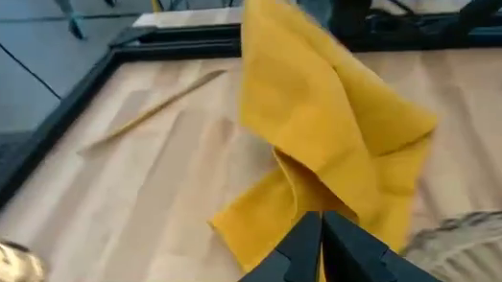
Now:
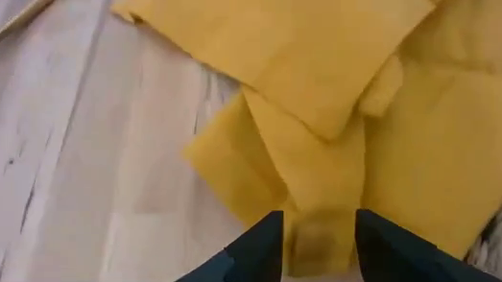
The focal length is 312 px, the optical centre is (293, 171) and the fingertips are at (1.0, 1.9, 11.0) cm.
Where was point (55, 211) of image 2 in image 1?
[119, 251]
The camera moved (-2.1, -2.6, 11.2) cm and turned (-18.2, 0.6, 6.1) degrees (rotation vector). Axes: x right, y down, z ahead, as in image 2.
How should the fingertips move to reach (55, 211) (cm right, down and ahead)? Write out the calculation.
Match in image 1: (119, 251)
Lens distortion: small
With the camera's turn undone = (119, 251) rotated by (18.2, -0.6, -6.1) degrees = (125, 168)
Shift in x = 125 - 55 = 70 px
Pixels from centre = 125 - 293 = -168 px
Depth = (focal length * move right - pixels from centre * move ahead) / shift = (312 * (-2.1) - (-168) * 11.2) / 70 = (-655.2 - (-1881.6)) / 70 = 1226.4 / 70 = 17.5 cm
Right of the camera ~ -13.6 cm
Down from the camera ~ 2.2 cm
Offset = (right, down, depth) - fingertips = (-13.6, 2.2, 17.5) - (1.0, 1.9, 11.0) = (-14.6, 0.3, 6.5) cm
Between the fingers? no
